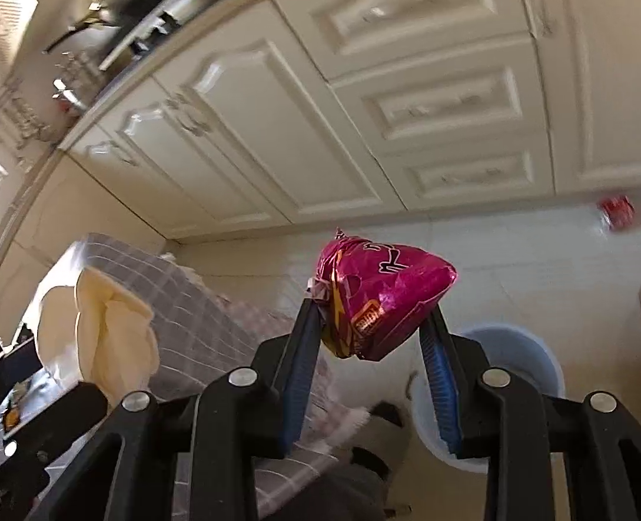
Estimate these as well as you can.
Pixel (126,145) is less than 60 cm from camera, true? no
What depth does the camera see pixel (381,369) at? Tell me briefly. 90 cm or so.
Can you tell if pixel (472,334) is more than 100 cm away from the camera? no
Give the 3D distance separating pixel (262,489) and pixel (127,153). Tell me briefly. Around 118 cm.
In three-dimensional space, how far apart are pixel (381,369) and pixel (438,266)? Tell me briefly. 85 cm
In terms of depth, which comes first from the camera: pixel (438,266) or pixel (445,477)? Tell me briefly. I'd say pixel (438,266).
Looking at this photo, what's the depth of pixel (127,153)? Tell me briefly. Somewhere near 111 cm.
